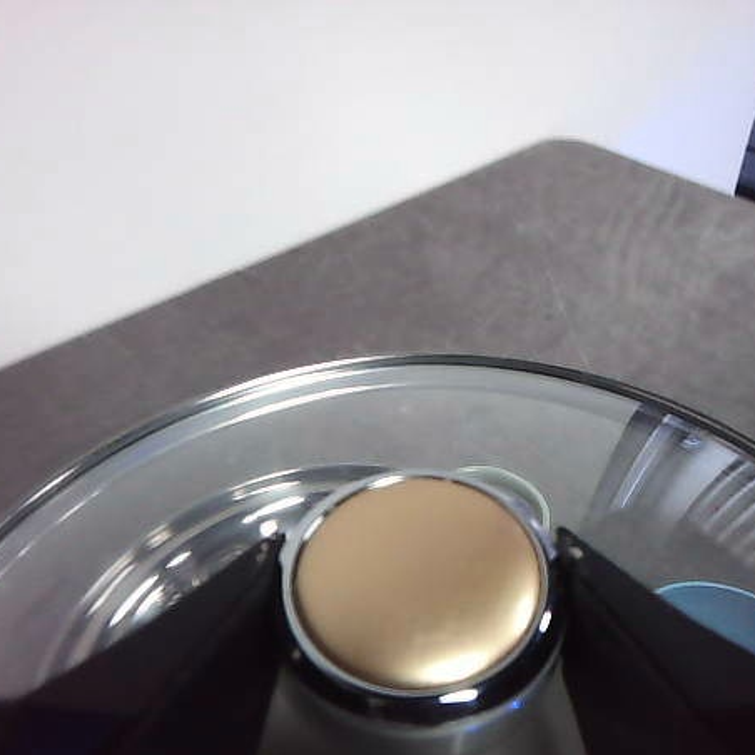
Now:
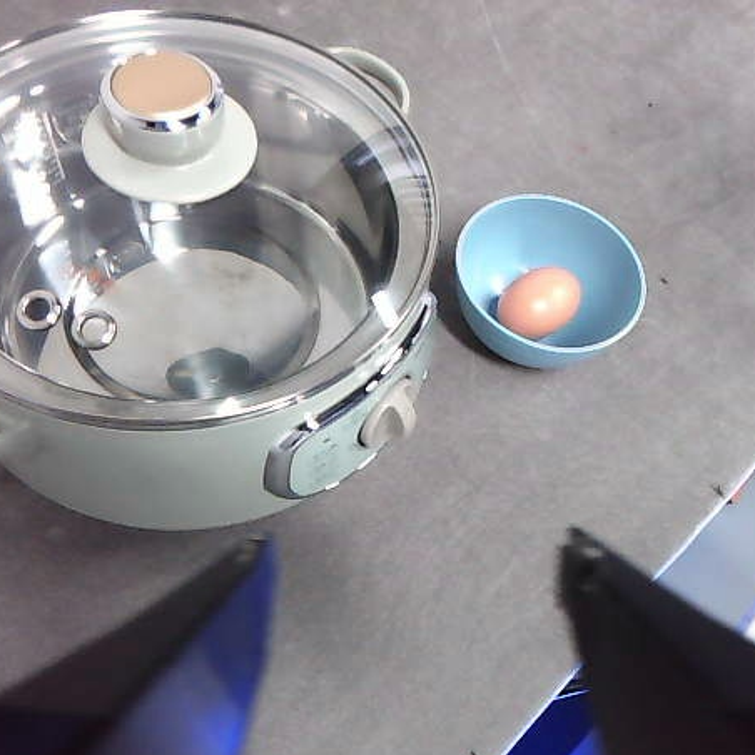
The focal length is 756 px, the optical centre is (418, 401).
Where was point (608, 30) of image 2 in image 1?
[718, 377]
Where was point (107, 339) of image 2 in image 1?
out of view
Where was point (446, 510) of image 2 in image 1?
out of view
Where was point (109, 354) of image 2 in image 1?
out of view
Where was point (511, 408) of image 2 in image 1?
out of view
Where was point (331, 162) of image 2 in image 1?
hidden
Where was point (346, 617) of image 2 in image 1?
out of view
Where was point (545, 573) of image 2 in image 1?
out of view
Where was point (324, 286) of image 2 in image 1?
hidden
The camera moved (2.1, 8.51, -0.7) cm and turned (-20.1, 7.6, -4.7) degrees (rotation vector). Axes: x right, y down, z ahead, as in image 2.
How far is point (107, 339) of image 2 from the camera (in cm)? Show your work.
In image 1: out of view, so can't triangulate
Depth by eye: about 41.9 cm
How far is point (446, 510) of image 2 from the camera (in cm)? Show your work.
In image 1: out of view, so can't triangulate
Depth by eye: about 43.7 cm
